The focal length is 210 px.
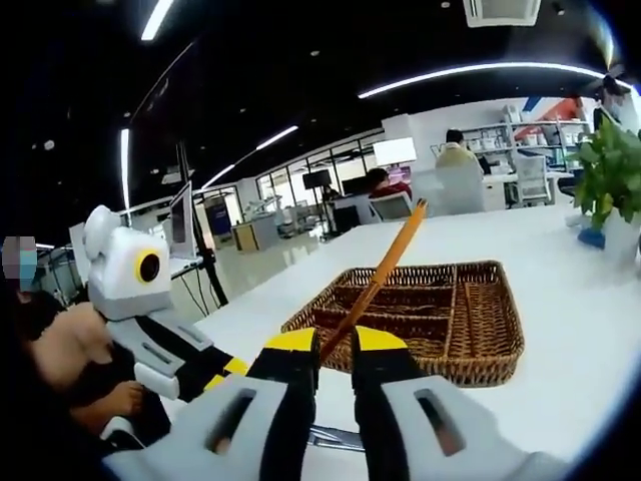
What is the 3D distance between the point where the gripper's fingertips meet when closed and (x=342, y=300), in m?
0.320

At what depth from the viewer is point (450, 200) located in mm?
1051

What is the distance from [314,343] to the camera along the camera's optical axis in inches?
3.62

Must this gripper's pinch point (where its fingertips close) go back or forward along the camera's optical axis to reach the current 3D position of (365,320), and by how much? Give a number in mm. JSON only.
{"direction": "forward", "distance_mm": 190}

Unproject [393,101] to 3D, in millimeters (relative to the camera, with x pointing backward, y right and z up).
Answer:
(-3872, 1326, 2912)

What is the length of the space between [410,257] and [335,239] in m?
0.492

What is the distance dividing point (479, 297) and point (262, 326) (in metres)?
0.451

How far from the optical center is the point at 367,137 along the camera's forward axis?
16.749 ft

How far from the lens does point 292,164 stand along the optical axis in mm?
5517

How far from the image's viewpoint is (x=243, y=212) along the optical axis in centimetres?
532.1

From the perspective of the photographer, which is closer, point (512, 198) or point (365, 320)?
point (365, 320)

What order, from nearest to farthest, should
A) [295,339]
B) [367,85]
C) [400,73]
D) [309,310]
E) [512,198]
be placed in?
[295,339], [309,310], [512,198], [400,73], [367,85]

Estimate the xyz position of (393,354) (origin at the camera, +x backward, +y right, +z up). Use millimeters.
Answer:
(-78, 26, -51)

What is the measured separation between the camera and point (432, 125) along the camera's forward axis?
408.3 cm

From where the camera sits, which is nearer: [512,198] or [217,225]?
[512,198]

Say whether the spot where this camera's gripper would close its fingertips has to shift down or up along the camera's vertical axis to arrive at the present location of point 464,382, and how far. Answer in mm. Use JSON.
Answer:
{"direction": "down", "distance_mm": 115}

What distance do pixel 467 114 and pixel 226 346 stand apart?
5.522 metres

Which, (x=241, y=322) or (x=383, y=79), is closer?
(x=241, y=322)

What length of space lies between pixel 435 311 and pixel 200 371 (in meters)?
0.348

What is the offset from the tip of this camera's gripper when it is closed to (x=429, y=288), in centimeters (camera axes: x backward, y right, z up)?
(-20.9, 15.8, -3.9)

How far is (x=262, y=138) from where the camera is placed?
14.013ft

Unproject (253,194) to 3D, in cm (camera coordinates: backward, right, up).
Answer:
(-552.5, -217.7, 109.0)

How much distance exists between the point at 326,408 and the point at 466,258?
0.495 m

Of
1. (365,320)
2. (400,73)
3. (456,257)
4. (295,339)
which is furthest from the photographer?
(400,73)

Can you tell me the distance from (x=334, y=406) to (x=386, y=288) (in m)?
0.236

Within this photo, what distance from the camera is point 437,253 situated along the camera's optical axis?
58.2cm

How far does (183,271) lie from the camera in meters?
0.507
